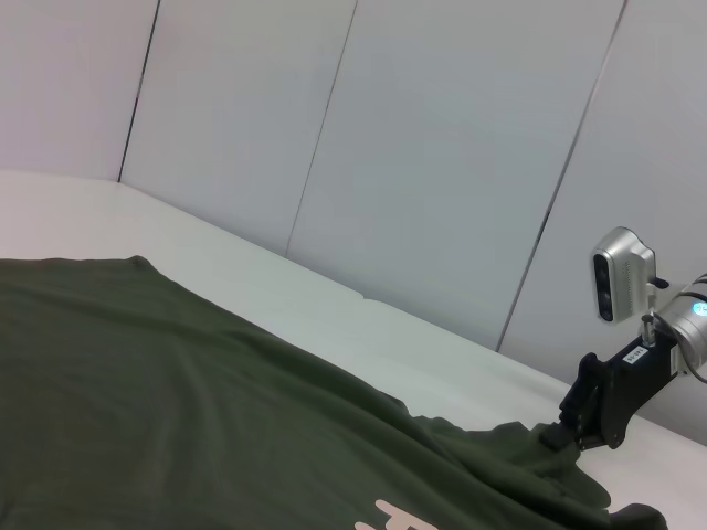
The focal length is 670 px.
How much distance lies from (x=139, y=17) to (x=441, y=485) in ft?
3.28

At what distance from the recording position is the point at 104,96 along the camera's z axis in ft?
3.84

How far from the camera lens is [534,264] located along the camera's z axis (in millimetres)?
927

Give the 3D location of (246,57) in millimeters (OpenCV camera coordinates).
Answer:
(-165, -354, 1129)

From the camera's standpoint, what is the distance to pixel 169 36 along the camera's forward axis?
1193 millimetres

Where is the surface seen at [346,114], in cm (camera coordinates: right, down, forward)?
(0.0, -24.3, 105.3)

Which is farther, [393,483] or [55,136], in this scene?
[55,136]

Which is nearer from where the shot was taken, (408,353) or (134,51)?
(408,353)

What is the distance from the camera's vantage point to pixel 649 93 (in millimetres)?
848

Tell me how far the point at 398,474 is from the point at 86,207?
0.71 meters

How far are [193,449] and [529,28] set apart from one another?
73.5 cm

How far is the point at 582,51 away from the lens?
88.4 cm

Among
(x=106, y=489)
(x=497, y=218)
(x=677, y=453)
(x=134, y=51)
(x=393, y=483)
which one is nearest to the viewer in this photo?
(x=106, y=489)

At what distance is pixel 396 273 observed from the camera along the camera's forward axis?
1.03 meters

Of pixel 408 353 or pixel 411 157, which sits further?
pixel 411 157

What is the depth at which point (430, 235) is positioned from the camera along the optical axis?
99.8 centimetres

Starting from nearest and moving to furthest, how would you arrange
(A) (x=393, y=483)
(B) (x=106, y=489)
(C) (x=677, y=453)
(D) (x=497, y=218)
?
1. (B) (x=106, y=489)
2. (A) (x=393, y=483)
3. (C) (x=677, y=453)
4. (D) (x=497, y=218)

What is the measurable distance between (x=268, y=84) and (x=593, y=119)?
0.52 metres

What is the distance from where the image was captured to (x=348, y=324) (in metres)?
0.84

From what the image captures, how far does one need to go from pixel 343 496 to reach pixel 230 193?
2.615ft

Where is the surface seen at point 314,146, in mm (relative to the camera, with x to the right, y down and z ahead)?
(-51, -199, 1083)

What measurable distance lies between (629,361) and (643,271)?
0.09m

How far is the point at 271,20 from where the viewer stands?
43.46 inches
